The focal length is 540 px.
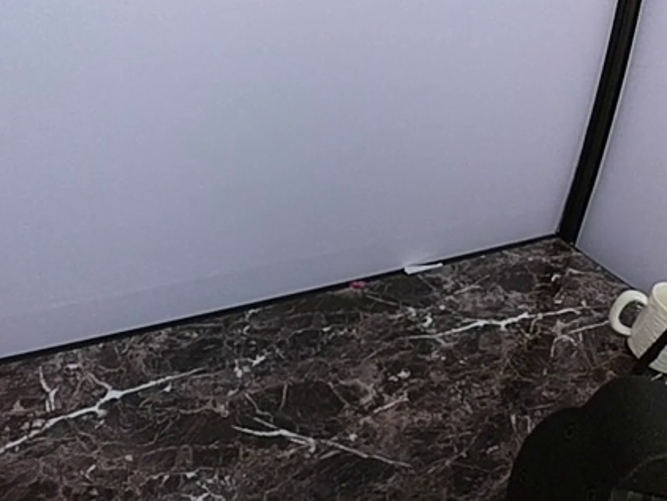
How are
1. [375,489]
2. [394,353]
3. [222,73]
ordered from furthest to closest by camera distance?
[394,353] > [222,73] > [375,489]

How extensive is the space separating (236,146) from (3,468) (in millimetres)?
410

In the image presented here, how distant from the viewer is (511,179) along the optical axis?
824 mm

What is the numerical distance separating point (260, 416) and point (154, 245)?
0.749 ft

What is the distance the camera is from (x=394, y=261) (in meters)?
0.79

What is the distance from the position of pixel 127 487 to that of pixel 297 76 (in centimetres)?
44.9

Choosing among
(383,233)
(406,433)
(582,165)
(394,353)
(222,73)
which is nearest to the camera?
(406,433)

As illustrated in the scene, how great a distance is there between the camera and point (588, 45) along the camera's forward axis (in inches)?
30.06

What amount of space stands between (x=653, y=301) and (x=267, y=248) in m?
0.49

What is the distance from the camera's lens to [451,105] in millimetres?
695

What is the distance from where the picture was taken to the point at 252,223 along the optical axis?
644mm

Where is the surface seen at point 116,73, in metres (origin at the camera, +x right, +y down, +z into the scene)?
(-0.215, -0.173, 0.486)

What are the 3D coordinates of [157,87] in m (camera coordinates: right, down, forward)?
(-0.179, -0.164, 0.514)

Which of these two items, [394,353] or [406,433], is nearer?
[406,433]

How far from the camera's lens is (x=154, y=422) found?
1.594 ft

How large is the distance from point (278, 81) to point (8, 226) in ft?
1.08

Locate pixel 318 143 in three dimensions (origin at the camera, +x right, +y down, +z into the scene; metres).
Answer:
(-0.018, -0.126, 0.633)

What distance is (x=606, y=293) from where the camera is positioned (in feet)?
2.47

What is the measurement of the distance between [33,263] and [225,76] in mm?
287

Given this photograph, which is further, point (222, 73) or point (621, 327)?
point (621, 327)

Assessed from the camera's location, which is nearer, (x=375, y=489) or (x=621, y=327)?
(x=375, y=489)

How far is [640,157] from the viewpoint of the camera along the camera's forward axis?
80.1 centimetres

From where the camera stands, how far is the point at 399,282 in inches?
29.03
